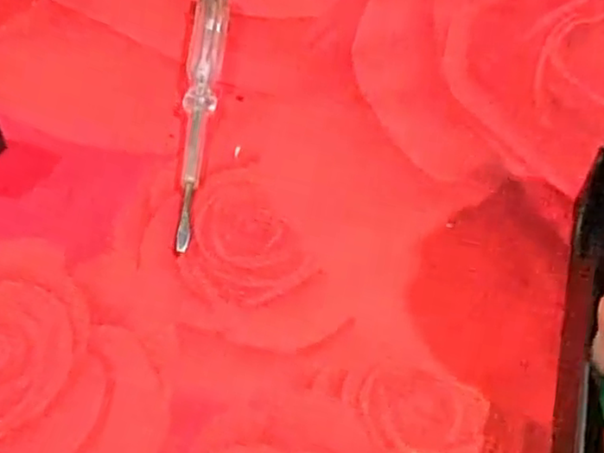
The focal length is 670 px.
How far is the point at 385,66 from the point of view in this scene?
0.955 feet

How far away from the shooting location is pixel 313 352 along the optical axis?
0.213 meters

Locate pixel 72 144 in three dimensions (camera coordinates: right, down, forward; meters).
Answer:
(-0.090, -0.032, 0.256)

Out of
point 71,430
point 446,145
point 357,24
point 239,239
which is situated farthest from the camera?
point 357,24

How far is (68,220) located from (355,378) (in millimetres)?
113

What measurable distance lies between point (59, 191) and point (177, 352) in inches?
3.11

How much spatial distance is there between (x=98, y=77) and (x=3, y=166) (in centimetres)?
5.8

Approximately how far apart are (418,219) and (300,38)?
0.344 ft

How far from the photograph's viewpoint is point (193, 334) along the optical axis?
0.213 metres

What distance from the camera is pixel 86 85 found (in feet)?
0.897

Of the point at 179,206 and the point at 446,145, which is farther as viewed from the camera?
the point at 446,145

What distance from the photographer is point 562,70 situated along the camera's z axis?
0.299 m

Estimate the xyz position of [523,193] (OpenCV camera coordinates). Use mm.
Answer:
(83, -13, 256)

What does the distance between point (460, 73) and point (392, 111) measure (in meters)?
0.040

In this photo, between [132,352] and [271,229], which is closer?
[132,352]

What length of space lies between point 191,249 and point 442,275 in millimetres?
88

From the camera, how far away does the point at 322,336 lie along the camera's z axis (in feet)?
0.713

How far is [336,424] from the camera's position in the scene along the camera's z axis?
199 millimetres

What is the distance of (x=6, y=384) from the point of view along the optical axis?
0.197m

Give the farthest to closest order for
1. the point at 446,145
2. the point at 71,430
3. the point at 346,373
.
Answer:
the point at 446,145 → the point at 346,373 → the point at 71,430

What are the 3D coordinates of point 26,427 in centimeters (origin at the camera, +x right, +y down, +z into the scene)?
(-8.0, 5.8, 18.9)

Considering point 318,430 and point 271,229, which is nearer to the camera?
point 318,430

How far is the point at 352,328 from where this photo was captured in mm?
219
